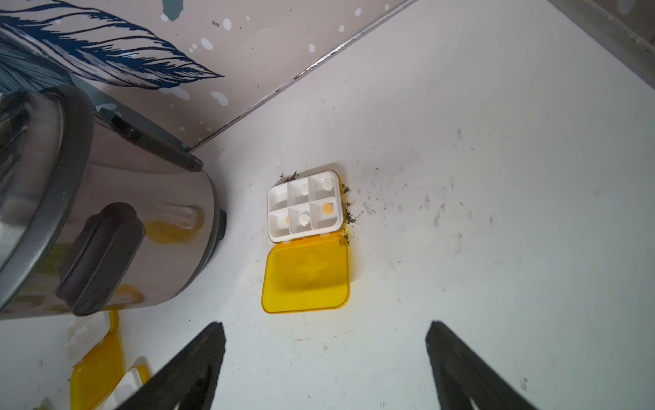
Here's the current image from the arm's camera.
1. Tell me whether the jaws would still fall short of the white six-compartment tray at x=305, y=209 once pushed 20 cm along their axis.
nope
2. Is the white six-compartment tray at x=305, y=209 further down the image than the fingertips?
nope
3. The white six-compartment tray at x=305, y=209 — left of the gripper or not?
yep
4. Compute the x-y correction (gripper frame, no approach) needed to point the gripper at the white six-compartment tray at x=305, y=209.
left: 2.4 cm and down: 3.5 cm
